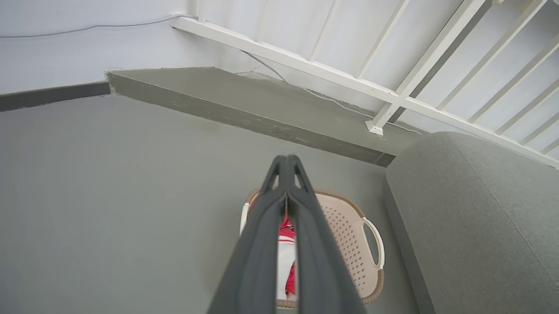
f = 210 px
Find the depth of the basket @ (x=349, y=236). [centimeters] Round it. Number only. 52
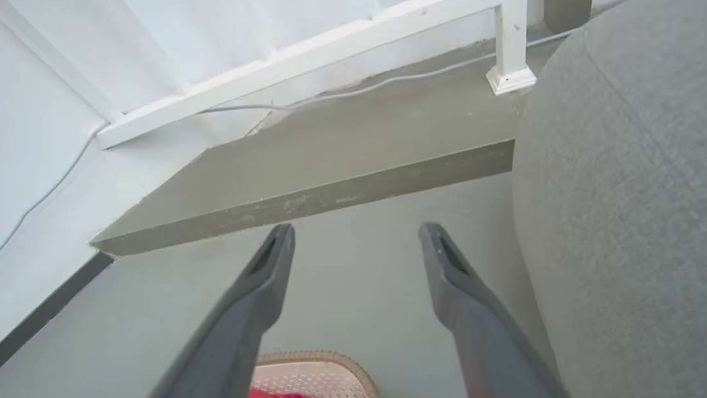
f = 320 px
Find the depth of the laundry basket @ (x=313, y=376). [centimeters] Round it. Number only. 36
